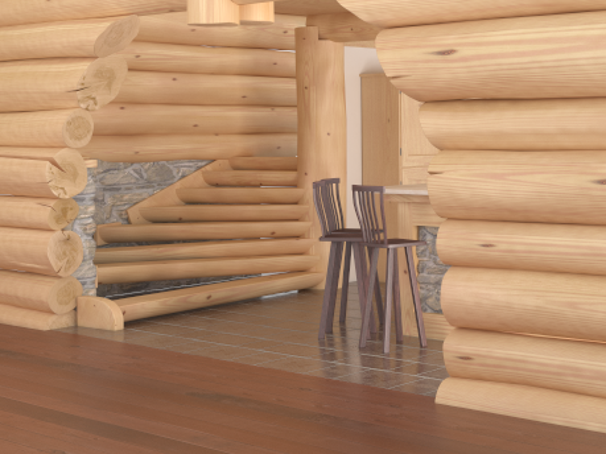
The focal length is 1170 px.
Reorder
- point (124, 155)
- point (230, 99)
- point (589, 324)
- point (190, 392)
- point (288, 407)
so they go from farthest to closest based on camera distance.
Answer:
point (230, 99) > point (124, 155) > point (190, 392) > point (288, 407) > point (589, 324)

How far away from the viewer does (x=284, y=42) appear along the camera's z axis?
1430 centimetres

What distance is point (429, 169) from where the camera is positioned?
7594 millimetres

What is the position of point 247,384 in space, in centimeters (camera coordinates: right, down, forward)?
(-38, 109, 833)

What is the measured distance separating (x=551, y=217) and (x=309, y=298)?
18.2ft

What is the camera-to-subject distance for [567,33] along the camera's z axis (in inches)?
267

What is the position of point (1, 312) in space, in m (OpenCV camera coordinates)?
(-2.78, 0.78, 11.31)

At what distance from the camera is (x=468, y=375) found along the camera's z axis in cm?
757

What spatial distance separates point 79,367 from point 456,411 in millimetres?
3141

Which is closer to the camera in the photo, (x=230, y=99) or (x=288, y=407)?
(x=288, y=407)

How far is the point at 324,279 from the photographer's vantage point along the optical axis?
13047mm

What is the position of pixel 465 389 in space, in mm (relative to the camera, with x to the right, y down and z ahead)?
(1035, 1038, 7495)

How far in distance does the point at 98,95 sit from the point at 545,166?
198 inches

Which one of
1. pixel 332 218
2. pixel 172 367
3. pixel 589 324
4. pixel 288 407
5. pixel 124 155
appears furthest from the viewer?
pixel 124 155

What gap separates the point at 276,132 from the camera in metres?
14.4

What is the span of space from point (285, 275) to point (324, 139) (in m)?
1.55

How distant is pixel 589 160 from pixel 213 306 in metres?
5.90

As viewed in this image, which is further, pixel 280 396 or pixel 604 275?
pixel 280 396

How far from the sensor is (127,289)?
13.0 metres

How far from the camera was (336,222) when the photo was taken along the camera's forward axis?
10.7 meters

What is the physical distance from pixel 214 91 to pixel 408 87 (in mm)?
6159

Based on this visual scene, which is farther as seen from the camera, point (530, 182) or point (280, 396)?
point (280, 396)

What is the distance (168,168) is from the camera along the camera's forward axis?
13.3m
